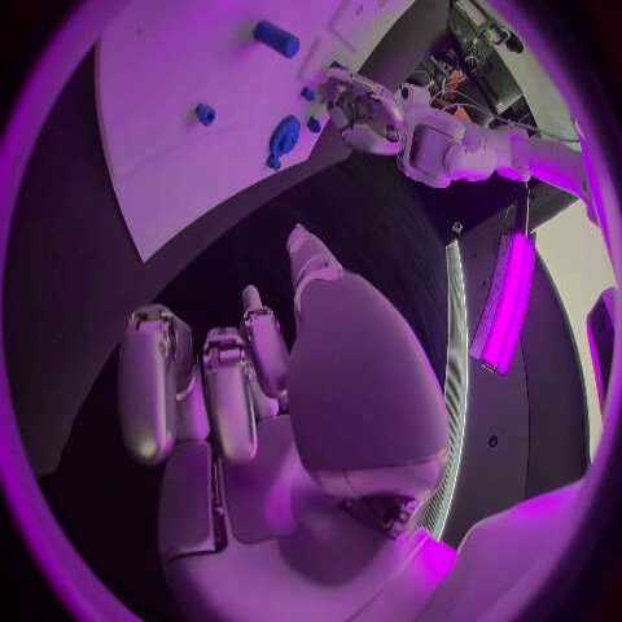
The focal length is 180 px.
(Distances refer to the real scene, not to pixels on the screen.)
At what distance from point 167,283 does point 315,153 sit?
17.13 inches

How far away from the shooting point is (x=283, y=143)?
0.744 ft

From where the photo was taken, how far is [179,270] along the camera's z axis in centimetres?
26.5

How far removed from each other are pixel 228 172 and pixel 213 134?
74 millimetres

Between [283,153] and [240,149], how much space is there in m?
0.09

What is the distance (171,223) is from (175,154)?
0.08 metres

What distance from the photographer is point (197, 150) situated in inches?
5.06

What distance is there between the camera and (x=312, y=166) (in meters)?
0.46

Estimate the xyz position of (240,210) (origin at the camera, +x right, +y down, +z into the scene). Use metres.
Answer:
(-0.134, -0.165, 0.321)

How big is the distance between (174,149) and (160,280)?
0.19 metres

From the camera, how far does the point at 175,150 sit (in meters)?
0.11

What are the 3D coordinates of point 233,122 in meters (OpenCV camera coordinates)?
(-0.078, -0.163, 0.137)

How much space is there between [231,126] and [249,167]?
93 millimetres

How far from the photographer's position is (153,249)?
166mm

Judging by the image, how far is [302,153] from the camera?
0.34m

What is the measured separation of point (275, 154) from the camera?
239mm

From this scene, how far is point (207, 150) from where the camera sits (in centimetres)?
14.0

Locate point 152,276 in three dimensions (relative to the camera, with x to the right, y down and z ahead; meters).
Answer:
(-0.231, -0.041, 0.201)
